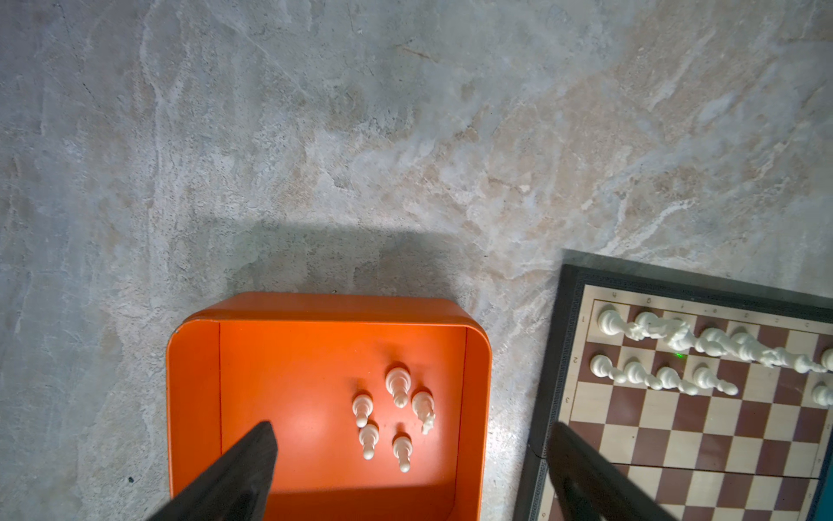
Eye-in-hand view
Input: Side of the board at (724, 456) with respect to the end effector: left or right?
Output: Right, no doubt.
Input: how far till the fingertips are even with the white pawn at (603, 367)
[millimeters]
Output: 105 mm along the approach axis.
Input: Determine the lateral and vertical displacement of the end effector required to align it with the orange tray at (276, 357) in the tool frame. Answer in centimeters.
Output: Go 9.8 cm left and 6.5 cm down.
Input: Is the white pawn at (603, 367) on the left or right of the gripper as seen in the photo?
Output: Right.
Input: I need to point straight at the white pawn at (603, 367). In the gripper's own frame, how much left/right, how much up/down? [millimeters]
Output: Move the gripper 149 mm right and 76 mm down.
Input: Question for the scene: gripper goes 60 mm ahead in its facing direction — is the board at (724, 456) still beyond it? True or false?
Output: True
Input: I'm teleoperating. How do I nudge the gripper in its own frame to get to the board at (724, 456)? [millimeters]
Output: The hand-frame displacement from the fingertips to the board at (724, 456) is 276 mm right, 164 mm down and 95 mm forward.
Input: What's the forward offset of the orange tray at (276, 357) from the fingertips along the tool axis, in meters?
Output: 0.107 m more.
